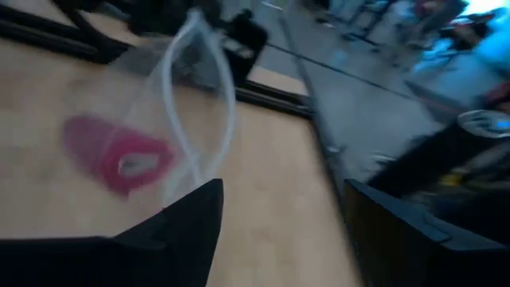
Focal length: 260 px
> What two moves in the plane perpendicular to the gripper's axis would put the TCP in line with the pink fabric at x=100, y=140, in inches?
The gripper should go 10.6in left and 3.4in down.
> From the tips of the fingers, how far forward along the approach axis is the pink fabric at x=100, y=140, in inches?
The pink fabric at x=100, y=140 is 11.9in ahead.
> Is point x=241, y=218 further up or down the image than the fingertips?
In the image, point x=241, y=218 appears further down.
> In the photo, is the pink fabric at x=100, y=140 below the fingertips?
No.
